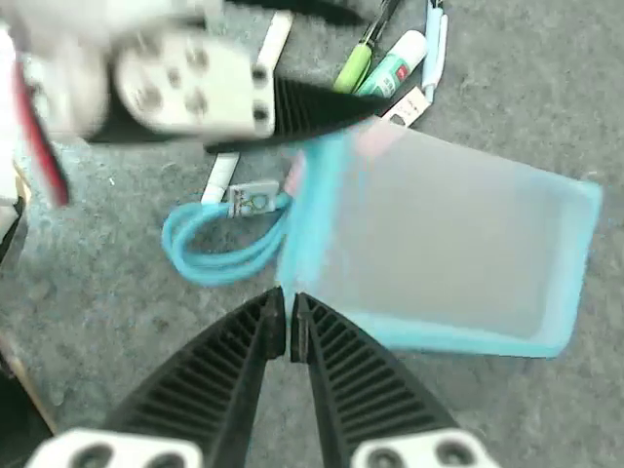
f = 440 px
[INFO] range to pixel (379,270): 0.27m
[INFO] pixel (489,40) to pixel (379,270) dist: 0.18m
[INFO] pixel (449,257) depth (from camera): 0.29m
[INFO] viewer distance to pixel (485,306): 0.30m
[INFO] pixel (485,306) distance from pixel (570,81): 0.18m
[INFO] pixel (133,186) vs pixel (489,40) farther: Pixel (489,40)
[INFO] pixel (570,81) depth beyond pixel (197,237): 0.05m
